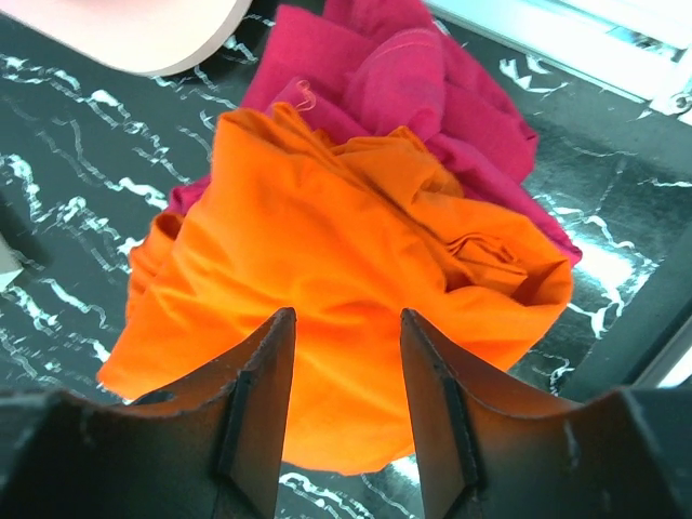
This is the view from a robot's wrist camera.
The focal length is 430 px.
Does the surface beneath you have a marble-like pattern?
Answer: Yes, it is dark with white marble-like veins.
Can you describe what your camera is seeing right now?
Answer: Between my two dark gripper fingers, a crumpled orange cloth lies partly over a magenta-red one on a dark surface with white marble-like veins.
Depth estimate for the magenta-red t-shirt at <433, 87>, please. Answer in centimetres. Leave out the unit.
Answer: 22.5
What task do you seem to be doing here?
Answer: Picking up or sorting clothes
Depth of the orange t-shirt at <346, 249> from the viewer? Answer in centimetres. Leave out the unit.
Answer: 19.7
